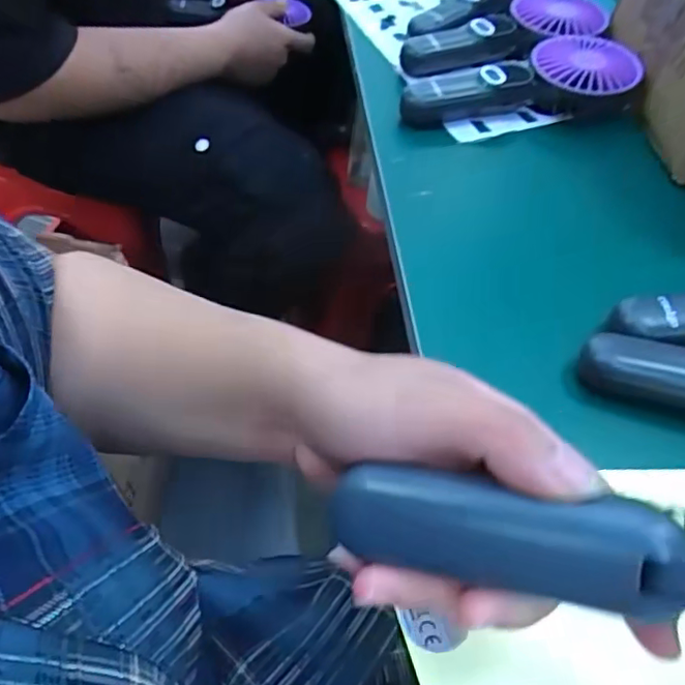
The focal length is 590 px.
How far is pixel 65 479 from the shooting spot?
0.22 metres

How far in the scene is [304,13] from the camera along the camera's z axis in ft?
2.50

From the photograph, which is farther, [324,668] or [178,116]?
[178,116]

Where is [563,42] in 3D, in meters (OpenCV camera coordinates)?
(0.179, -0.243, 0.487)

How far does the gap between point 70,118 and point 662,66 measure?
0.60 m

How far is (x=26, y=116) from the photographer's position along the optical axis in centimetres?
63.2

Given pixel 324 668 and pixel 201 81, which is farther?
pixel 201 81

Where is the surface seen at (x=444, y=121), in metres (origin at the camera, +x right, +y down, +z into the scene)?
(0.081, -0.176, 0.474)

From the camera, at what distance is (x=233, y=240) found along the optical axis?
77.0cm

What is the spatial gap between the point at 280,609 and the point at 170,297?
8.65 inches

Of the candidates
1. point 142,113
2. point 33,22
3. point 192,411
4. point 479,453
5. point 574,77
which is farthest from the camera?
point 142,113

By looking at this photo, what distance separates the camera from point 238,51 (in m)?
0.71

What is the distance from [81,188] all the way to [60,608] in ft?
2.31

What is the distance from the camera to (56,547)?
184 mm

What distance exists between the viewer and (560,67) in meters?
0.48

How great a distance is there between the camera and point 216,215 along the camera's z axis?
0.73 m

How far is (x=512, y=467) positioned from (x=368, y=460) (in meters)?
0.05

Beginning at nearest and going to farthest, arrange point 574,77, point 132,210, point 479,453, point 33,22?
1. point 479,453
2. point 574,77
3. point 33,22
4. point 132,210

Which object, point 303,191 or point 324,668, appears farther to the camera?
point 303,191

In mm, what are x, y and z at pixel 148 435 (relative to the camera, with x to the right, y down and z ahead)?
(-98, 47, 295)

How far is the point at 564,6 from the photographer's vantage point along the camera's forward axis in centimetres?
52.6

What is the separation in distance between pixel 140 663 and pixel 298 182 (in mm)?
599

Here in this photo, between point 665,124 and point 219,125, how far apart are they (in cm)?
47.2
